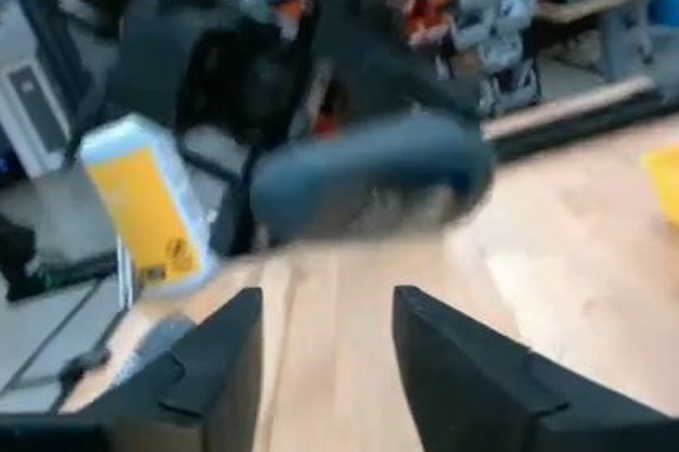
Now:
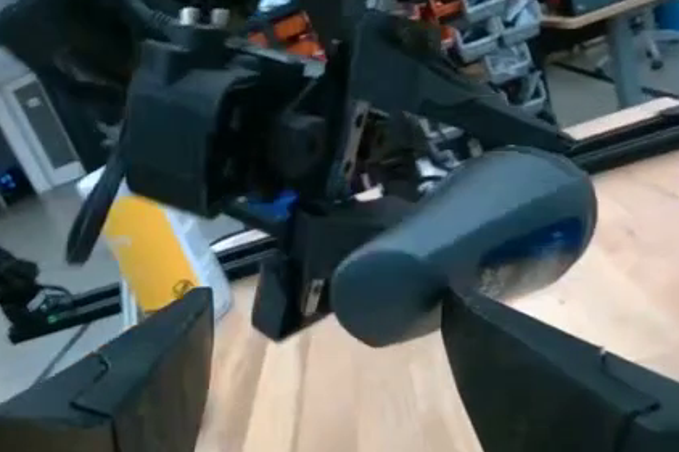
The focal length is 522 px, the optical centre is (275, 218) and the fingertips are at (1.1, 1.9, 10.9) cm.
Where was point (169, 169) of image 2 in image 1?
[149, 88]
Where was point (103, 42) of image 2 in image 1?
out of view
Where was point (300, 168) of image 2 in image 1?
[265, 111]
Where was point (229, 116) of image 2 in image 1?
[206, 54]
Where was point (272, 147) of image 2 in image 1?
[244, 92]
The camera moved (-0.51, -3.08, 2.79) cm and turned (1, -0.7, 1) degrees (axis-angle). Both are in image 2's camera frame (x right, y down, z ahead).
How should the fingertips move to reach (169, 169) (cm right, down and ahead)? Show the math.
In image 1: (149, 88)
Lens distortion: small
With the camera's turn undone = (149, 88) rotated by (-1, 0.7, -1) degrees = (154, 100)
Disparity in y = 100 − 169 = -69 px
Pixels from centre = 100 − 218 = -118 px
Depth = (focal length × move down − pixels from centre × move ahead) / disparity = (522 × (-3.08) − (-118) × 2.79) / (-69) = (-1607.76 − (-329.22)) / (-69) = -1278.54 / (-69) = 18.5 cm
Right of the camera = (x − centre x) × depth / focal length = (169 − 275) × 18.5 / 522 = -3.8 cm
Down from the camera = (y − centre y) × depth / focal length = (169 − 218) × 18.5 / 522 = -1.7 cm
From the fingertips = (right, down, depth) − fingertips = (-3.8, -1.7, 18.5) − (1.1, 1.9, 10.9) = (-4.9, -3.6, 7.6) cm
Between the fingers? no
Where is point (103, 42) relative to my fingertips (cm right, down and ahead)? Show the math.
In image 1: out of view, so can't triangulate
Depth ≈ 20.5 cm
Right of the camera = (x − centre x) × depth / focal length = (103 − 275) × 20.5 / 522 = -6.8 cm
Down from the camera = (y − centre y) × depth / focal length = (42 − 218) × 20.5 / 522 = -6.9 cm
From the fingertips = (right, down, depth) − fingertips = (-6.8, -6.9, 20.5) − (1.1, 1.9, 10.9) = (-7.9, -8.8, 9.6) cm
Between the fingers? no
